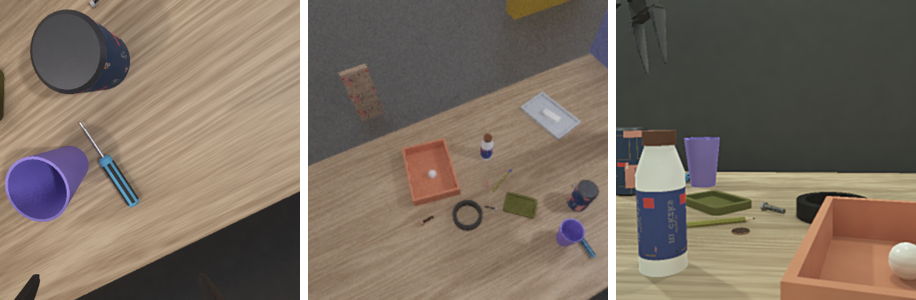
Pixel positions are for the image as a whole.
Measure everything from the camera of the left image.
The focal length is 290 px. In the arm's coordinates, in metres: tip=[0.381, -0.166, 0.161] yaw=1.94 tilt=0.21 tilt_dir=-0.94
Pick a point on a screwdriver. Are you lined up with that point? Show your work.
Screwdriver: at (115, 175)
Spot straight below the gripper: (158, 149)
Error right in the picture: about -0.051 m
Error up in the picture: about -0.030 m
Picture right, in the arm's axes = (cos(yaw), sin(yaw)) = (cos(1.94), sin(1.94)) = (-0.361, 0.933)
Picture up, in the arm's axes = (-sin(yaw), cos(yaw)) = (-0.933, -0.361)
Move = error right * picture right + error up * picture up = -0.051 * (-0.361, 0.933) + (-0.030) * (-0.933, -0.361) = (0.046, -0.037) m
Goal = tip + move = (0.381, -0.166) + (0.046, -0.037) = (0.427, -0.203) m
Length of the move = sqrt(0.046^2 + (-0.037)^2) = 0.059 m
Lined up (within 0.02 m)? 0.059 >= 0.02, so no
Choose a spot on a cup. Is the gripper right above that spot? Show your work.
Cup: at (44, 182)
Spot straight below the gripper: (158, 149)
Error right in the picture: about -0.138 m
Error up in the picture: about -0.040 m
Picture right, in the arm's axes = (cos(yaw), sin(yaw)) = (cos(1.94), sin(1.94)) = (-0.361, 0.933)
Picture up, in the arm's axes = (-sin(yaw), cos(yaw)) = (-0.933, -0.361)
Move = error right * picture right + error up * picture up = -0.138 * (-0.361, 0.933) + (-0.040) * (-0.933, -0.361) = (0.087, -0.114) m
Goal = tip + move = (0.381, -0.166) + (0.087, -0.114) = (0.468, -0.280) m
Length of the move = sqrt(0.087^2 + (-0.114)^2) = 0.143 m
Lined up (within 0.02 m)? 0.143 >= 0.02, so no
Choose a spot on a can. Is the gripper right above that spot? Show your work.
Can: at (77, 53)
Spot straight below the gripper: (158, 149)
Error right in the picture: about -0.059 m
Error up in the picture: about 0.105 m
Picture right, in the arm's axes = (cos(yaw), sin(yaw)) = (cos(1.94), sin(1.94)) = (-0.361, 0.933)
Picture up, in the arm's axes = (-sin(yaw), cos(yaw)) = (-0.933, -0.361)
Move = error right * picture right + error up * picture up = -0.059 * (-0.361, 0.933) + 0.105 * (-0.933, -0.361) = (-0.077, -0.093) m
Goal = tip + move = (0.381, -0.166) + (-0.077, -0.093) = (0.304, -0.259) m
Length of the move = sqrt((-0.077)^2 + (-0.093)^2) = 0.121 m
Lined up (within 0.02 m)? 0.121 >= 0.02, so no
